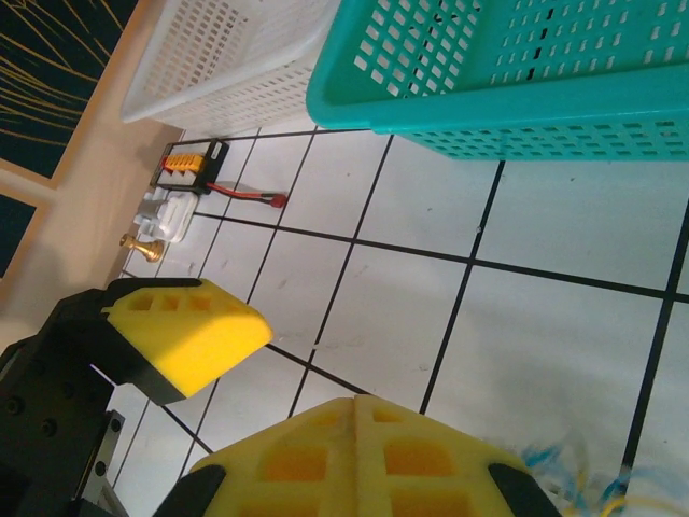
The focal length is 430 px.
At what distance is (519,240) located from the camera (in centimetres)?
24.5

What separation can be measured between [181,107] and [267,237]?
0.484ft

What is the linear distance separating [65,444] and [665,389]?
24.5cm

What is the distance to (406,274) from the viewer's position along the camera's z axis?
0.288m

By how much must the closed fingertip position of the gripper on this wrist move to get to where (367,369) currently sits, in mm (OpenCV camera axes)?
(14, 37, 189)

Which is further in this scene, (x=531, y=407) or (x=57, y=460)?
(x=531, y=407)

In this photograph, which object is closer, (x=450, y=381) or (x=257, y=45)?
(x=450, y=381)

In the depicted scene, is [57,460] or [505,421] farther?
[505,421]

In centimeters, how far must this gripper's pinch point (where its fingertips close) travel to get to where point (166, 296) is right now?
11.6

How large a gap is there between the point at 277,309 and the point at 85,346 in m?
0.191

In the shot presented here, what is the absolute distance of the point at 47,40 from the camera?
0.559 m

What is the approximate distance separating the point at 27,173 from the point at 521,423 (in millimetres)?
656

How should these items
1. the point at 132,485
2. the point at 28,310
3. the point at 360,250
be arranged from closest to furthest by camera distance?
the point at 360,250 < the point at 132,485 < the point at 28,310

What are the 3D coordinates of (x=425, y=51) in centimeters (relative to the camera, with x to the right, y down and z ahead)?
(5.4, -13.9, 27.7)

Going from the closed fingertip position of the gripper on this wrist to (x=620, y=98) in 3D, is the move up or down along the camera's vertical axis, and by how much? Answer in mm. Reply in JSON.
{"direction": "up", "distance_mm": 85}

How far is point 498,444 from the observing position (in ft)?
0.709

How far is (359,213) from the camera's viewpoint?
0.336 m

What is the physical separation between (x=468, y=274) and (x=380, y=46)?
148mm

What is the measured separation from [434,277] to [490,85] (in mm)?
139

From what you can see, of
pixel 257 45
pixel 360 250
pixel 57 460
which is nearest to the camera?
pixel 57 460

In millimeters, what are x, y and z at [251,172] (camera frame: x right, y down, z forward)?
(-100, -98, 460)

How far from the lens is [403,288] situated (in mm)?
286

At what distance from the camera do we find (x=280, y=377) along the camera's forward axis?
33.1 centimetres

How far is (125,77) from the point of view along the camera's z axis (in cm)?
62.7

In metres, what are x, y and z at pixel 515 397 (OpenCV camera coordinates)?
(0.088, 0.070, 0.219)

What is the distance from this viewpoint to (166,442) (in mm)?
397

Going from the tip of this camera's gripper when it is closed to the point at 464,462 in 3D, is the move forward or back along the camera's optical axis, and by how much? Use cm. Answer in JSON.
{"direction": "back", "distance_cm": 3.0}
